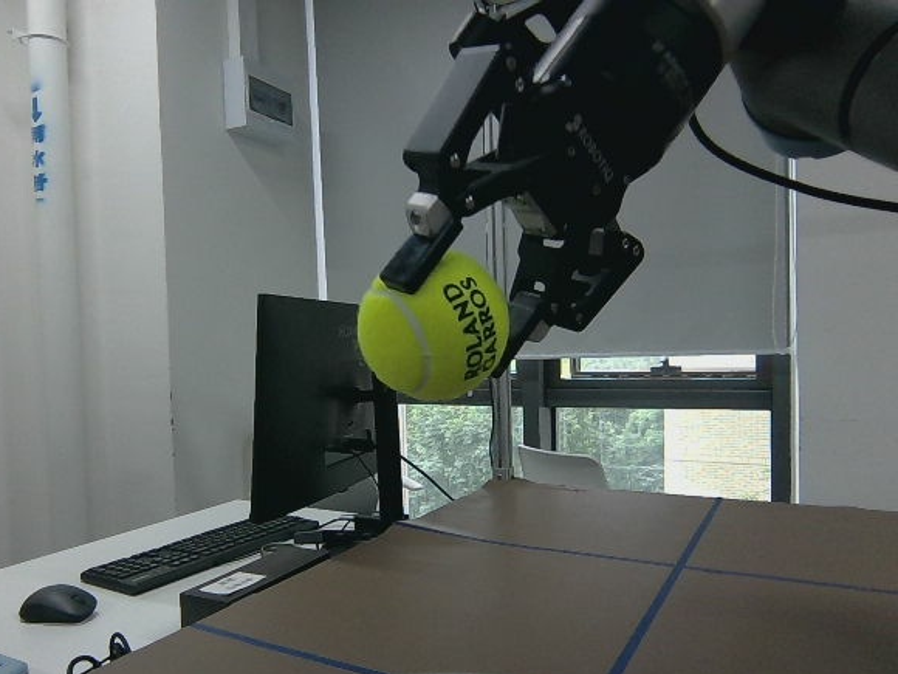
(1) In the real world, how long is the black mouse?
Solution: That's around 0.102 m.
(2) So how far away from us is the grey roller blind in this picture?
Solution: About 2.333 m.
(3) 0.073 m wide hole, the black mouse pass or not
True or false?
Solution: true
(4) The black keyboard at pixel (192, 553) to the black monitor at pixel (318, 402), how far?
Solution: My estimate is 0.382 m.
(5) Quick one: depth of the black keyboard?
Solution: Somewhere near 1.256 m.
